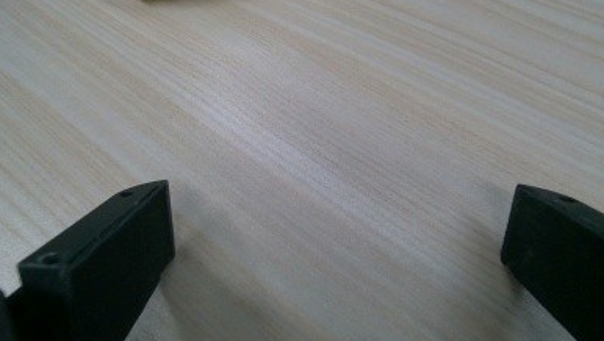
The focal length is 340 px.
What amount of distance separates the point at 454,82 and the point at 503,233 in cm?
5.7

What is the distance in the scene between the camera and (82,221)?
64mm

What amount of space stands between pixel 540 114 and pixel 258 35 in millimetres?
108

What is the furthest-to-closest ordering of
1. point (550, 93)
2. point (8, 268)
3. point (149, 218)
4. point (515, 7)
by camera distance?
point (515, 7)
point (550, 93)
point (8, 268)
point (149, 218)

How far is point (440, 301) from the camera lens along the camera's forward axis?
0.301 ft

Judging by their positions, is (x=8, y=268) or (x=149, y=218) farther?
(x=8, y=268)

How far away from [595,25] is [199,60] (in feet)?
0.526

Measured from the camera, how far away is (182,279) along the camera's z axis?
0.310ft

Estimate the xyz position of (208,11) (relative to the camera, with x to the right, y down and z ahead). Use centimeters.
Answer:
(-3.9, -6.7, 14.2)

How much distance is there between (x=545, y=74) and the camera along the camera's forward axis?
0.414 ft

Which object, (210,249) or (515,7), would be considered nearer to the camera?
(210,249)

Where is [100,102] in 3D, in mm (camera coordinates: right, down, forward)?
(-72, -24, 121)

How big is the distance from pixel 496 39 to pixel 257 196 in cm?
11.3

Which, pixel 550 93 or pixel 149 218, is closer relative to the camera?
pixel 149 218

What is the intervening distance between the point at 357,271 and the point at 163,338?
5.4 centimetres

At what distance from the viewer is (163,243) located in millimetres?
80

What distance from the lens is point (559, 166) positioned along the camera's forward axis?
10.9 centimetres

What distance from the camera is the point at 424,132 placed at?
0.115m

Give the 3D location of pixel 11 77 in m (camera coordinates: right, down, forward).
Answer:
(-0.108, -0.035, 0.126)

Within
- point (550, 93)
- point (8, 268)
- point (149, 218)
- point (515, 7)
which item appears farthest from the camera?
point (515, 7)

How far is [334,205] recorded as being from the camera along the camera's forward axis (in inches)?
4.09

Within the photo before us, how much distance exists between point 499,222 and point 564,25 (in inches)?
3.80

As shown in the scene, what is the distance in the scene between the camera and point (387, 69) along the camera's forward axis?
12.8cm
